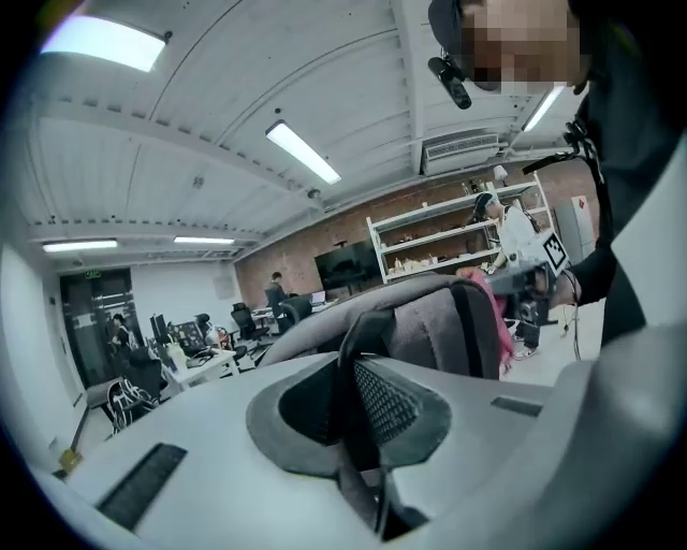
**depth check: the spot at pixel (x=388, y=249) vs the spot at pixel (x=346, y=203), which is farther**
The farther one is the spot at pixel (x=346, y=203).

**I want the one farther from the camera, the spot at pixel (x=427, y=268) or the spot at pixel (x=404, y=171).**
The spot at pixel (x=404, y=171) is further away.

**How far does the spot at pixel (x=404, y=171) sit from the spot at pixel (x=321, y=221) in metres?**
It comes to 2.07m.

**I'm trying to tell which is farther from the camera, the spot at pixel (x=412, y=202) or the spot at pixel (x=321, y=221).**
The spot at pixel (x=321, y=221) is farther.

